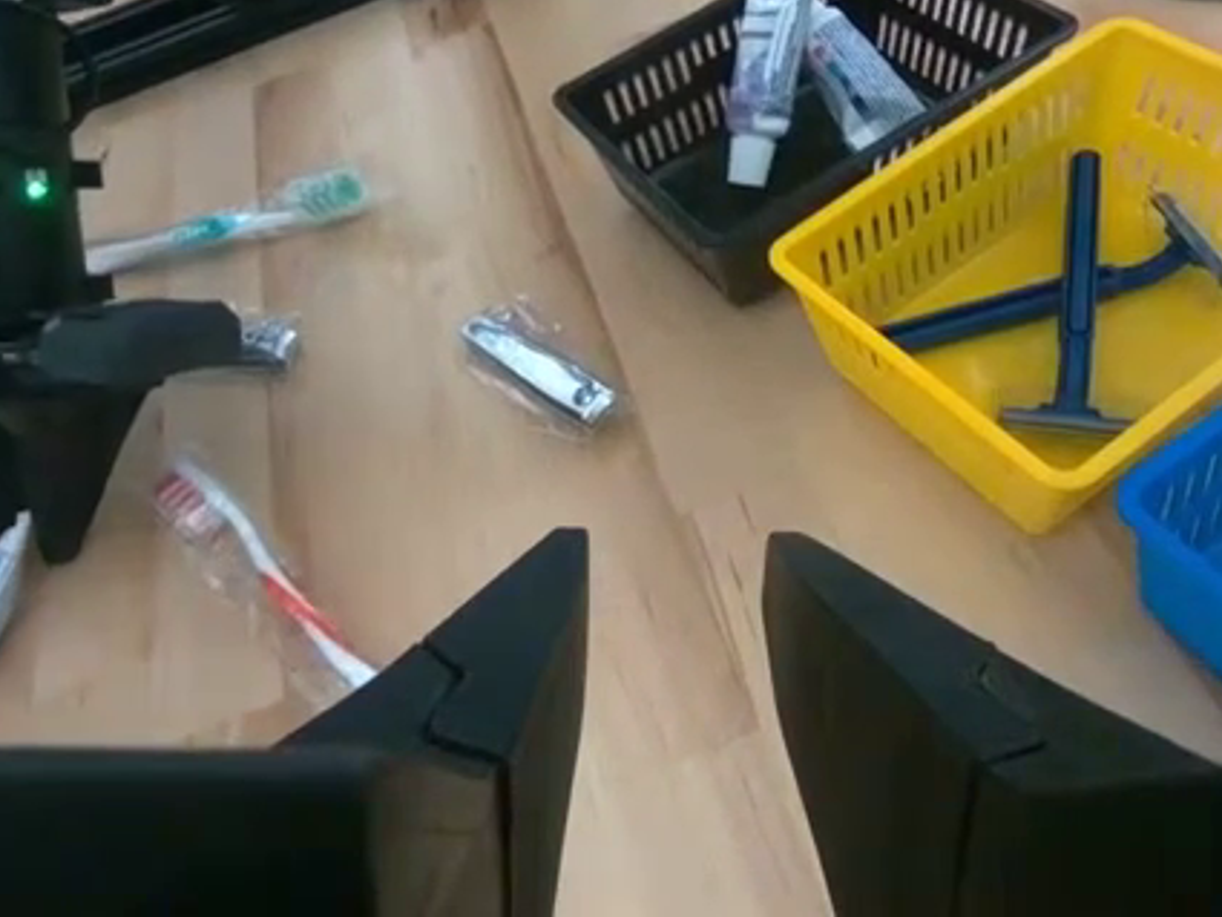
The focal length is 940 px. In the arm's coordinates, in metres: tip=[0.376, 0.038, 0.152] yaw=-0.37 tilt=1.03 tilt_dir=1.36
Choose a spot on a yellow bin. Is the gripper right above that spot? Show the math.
Yellow bin: pixel (1131, 257)
Where the gripper would land: (808, 862)
Gap right in the image ≈ 0.132 m
Gap up in the image ≈ 0.181 m
Image right, in the arm's axes = (cos(yaw), sin(yaw)) = (cos(-0.37), sin(-0.37)) = (0.932, -0.362)
Image up, in the arm's axes = (-sin(yaw), cos(yaw)) = (0.362, 0.932)
Move = gap right × image right + gap up × image up = 0.132 × (0.932, -0.362) + 0.181 × (0.362, 0.932) = (0.189, 0.121) m
Goal = tip + move = (0.376, 0.038) + (0.189, 0.121) = (0.565, 0.159) m
Length of the move = √(0.189² + 0.121²) = 0.224 m
Lined up (within 0.02 m)? 0.224 ≥ 0.02, so no
